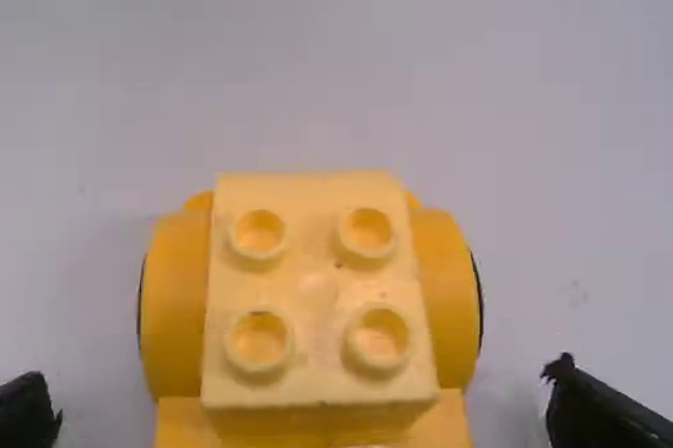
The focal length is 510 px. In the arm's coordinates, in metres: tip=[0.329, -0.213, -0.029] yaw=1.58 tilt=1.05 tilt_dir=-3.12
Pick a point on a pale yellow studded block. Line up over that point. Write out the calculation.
Pale yellow studded block: at (318, 342)
Going straight down, the gripper lands at: (301, 398)
Offset right in the image ≈ 0.003 m
Offset up in the image ≈ 0.001 m
Image right, in the arm's axes = (cos(yaw), sin(yaw)) = (cos(1.58), sin(1.58)) = (-0.009, 1.000)
Image up, in the arm's axes = (-sin(yaw), cos(yaw)) = (-1.000, -0.009)
Move = offset right * image right + offset up * image up = 0.003 * (-0.009, 1.000) + 0.001 * (-1.000, -0.009) = (-0.001, 0.003) m
Goal = tip + move = (0.329, -0.213) + (-0.001, 0.003) = (0.328, -0.210) m
Length of the move = sqrt((-0.001)^2 + 0.003^2) = 0.003 m
Already lined up (within 0.02 m)? 0.003 < 0.02, so yes
